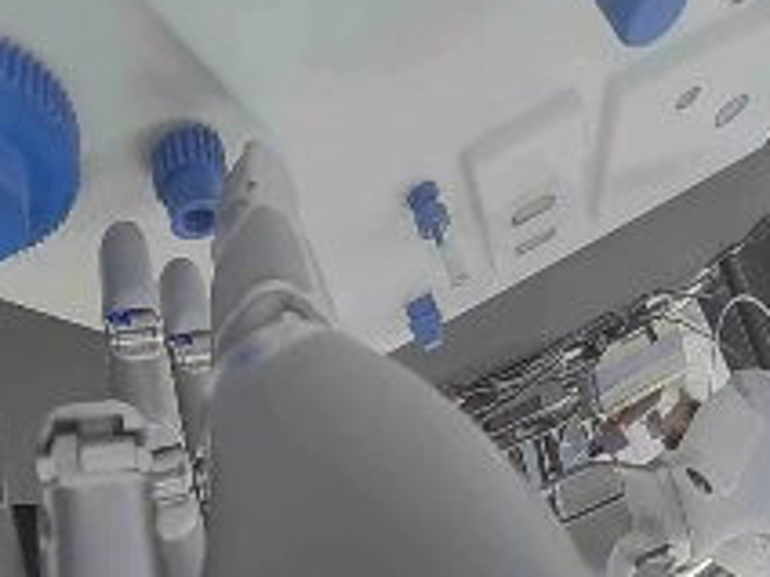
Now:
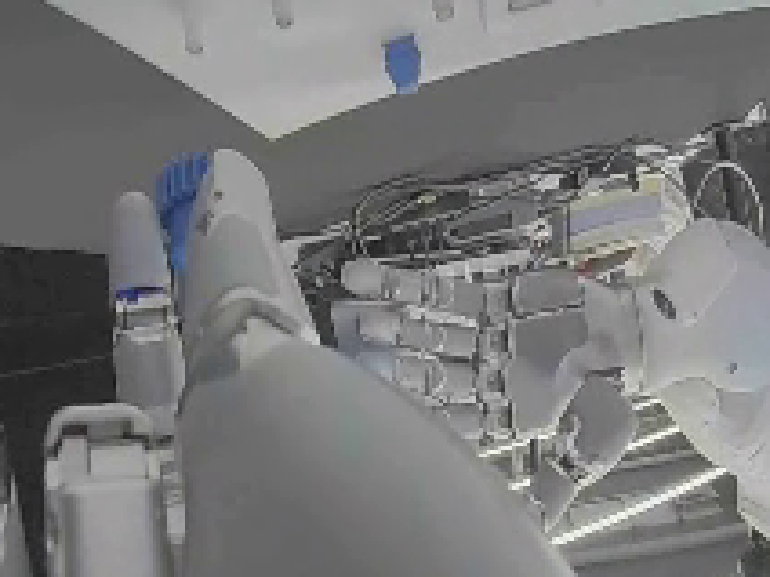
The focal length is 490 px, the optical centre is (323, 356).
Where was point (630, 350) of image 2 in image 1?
[674, 524]
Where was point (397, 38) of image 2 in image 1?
[416, 298]
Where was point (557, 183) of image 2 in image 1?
[578, 355]
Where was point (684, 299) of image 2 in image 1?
[717, 473]
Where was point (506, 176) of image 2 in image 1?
[529, 366]
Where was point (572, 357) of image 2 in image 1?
[620, 546]
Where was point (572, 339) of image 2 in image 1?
[617, 529]
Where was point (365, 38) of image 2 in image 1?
[388, 306]
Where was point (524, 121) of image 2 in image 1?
[541, 321]
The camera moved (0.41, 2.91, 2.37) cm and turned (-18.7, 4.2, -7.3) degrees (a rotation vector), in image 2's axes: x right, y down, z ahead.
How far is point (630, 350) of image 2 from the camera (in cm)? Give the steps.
In image 1: (674, 524)
Lens distortion: too large to triangulate
Estimated depth ~ 28.3 cm
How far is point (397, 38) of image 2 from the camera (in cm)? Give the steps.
In image 1: (416, 298)
Lens distortion: too large to triangulate
Estimated depth ~ 25.3 cm
